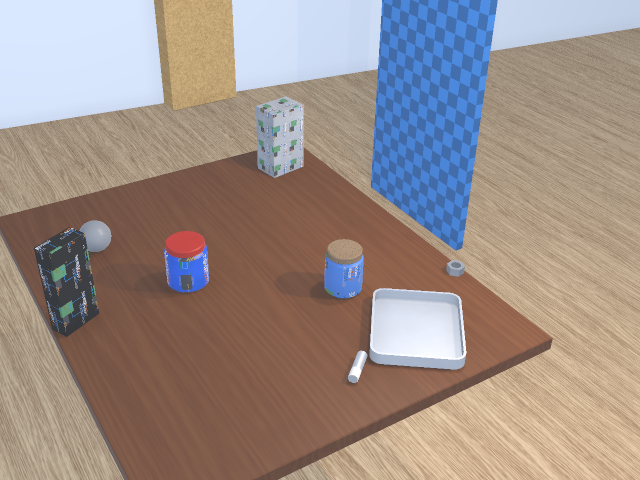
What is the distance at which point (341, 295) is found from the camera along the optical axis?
1.513 metres

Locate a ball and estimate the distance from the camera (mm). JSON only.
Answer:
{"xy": [96, 235], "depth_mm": 1601}

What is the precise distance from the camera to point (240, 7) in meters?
3.843

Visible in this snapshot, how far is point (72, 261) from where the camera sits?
4.480 feet

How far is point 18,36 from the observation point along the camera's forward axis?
3.474 meters

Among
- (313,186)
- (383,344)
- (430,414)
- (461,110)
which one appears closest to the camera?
(383,344)

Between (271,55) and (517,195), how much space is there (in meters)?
1.568

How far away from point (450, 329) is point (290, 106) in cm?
72.0

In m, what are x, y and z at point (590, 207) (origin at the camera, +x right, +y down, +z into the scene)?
(1.098, -0.132, 3.143)

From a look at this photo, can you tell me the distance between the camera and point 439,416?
217.5 cm

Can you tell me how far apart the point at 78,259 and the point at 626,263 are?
211.2 centimetres

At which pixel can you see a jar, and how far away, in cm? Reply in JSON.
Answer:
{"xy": [343, 268], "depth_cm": 147.7}

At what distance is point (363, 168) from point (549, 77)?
5.066ft

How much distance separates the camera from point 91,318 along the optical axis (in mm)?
1456

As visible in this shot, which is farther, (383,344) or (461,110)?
(461,110)

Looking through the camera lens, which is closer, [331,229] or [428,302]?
[428,302]

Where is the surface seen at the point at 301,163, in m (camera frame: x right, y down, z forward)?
(-0.047, -0.194, 1.965)

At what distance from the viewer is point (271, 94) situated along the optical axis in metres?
4.047

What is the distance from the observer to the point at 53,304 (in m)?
1.384
